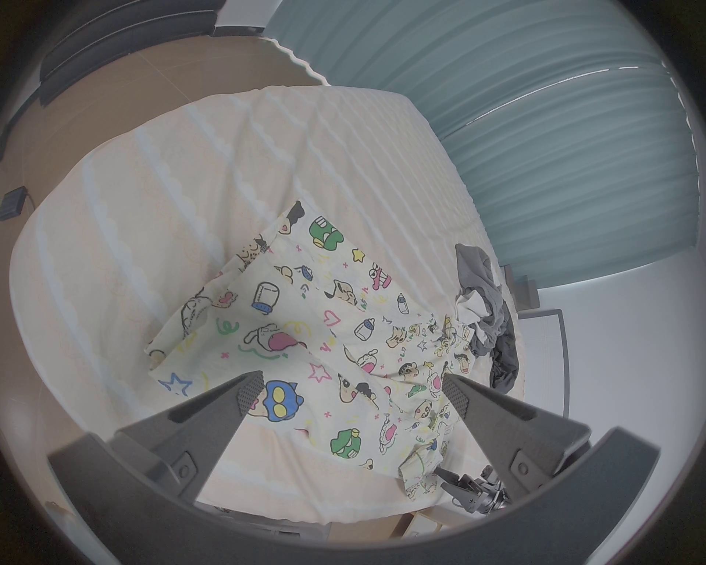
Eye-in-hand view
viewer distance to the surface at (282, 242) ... 205 millimeters
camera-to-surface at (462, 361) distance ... 421 millimeters
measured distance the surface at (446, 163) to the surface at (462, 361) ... 922 millimeters
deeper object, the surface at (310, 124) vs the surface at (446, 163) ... the surface at (446, 163)
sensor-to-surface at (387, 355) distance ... 287 millimeters
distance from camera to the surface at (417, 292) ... 380 millimeters
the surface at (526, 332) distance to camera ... 1393 millimeters
